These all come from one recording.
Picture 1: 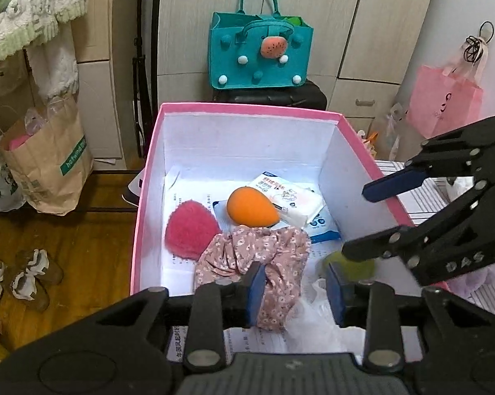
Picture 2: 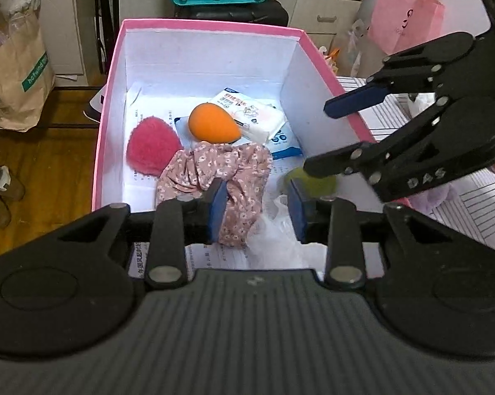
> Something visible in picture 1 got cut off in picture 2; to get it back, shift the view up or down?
up
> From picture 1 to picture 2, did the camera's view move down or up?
down
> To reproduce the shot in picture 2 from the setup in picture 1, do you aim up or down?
down
